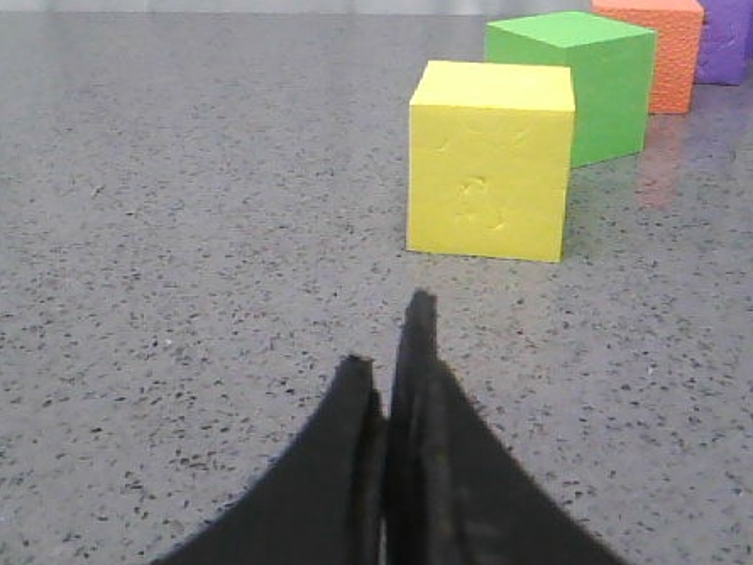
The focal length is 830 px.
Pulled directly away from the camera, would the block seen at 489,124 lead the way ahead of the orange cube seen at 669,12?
no
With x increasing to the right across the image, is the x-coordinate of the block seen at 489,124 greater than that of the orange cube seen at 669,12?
no
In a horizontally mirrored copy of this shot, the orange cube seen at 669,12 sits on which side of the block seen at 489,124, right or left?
left
